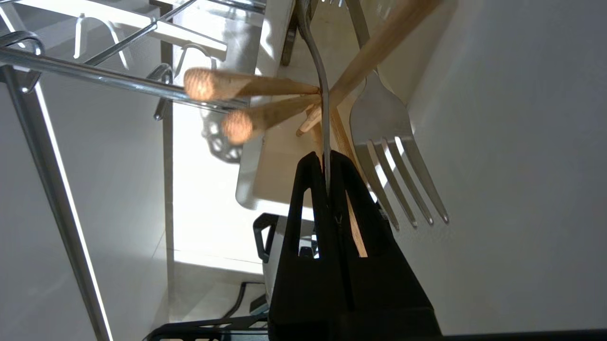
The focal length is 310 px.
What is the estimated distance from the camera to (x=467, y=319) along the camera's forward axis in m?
0.176

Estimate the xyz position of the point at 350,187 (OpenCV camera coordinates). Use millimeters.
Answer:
(17, 5, 109)

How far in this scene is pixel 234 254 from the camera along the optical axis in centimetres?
129.5

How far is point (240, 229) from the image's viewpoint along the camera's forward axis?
121.3 centimetres

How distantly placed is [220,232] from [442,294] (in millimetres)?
1107

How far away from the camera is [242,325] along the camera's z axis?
0.458 m

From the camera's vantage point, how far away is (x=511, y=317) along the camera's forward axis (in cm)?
14.8

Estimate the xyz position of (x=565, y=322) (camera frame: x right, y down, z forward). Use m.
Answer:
(0.108, 0.061, 0.125)

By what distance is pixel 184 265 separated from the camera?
52.07 inches

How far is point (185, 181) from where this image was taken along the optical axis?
3.472 feet

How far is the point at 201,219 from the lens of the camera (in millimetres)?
1168

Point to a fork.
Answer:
(389, 137)
